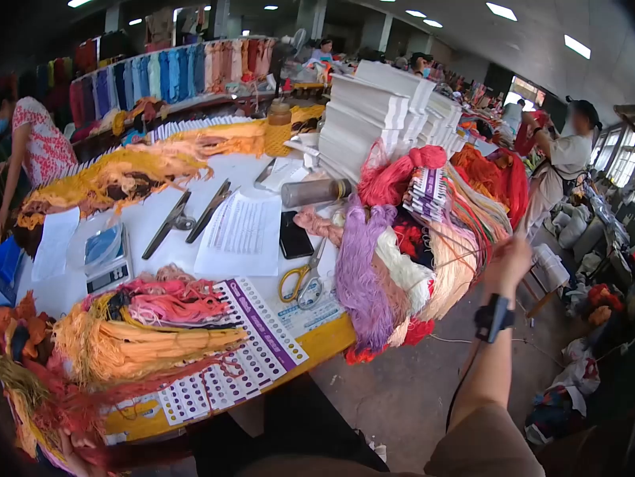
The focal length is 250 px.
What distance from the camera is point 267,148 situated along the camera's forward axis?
0.93 meters

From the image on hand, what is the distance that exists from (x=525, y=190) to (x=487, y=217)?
0.87m

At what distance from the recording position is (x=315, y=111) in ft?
3.67

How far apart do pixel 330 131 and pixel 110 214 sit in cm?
79.3

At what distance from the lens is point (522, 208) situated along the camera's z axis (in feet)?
3.57

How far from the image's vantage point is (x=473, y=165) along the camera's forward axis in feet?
3.45

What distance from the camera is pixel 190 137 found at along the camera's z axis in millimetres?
826

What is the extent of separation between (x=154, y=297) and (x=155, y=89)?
7.510 feet

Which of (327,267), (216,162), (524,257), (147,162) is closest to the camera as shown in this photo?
(524,257)

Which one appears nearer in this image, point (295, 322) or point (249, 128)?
point (295, 322)

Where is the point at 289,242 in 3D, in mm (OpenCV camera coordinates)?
(-73, 11, 626)

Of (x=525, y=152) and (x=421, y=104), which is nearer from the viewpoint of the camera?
(x=421, y=104)

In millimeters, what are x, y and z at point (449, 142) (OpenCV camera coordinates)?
(532, -392, 831)

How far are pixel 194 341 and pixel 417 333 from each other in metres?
0.79

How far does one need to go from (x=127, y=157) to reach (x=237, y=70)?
192.5cm

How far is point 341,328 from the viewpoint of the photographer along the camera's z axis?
49.4cm

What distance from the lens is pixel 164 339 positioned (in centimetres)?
36.8

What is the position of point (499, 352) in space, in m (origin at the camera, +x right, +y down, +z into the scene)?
(0.275, 0.173, 0.265)

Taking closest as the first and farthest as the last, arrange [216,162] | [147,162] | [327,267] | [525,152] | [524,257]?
[524,257] → [327,267] → [147,162] → [216,162] → [525,152]

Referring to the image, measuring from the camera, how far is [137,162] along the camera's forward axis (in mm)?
658

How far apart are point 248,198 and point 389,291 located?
490 millimetres

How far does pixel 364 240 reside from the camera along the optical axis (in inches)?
23.46
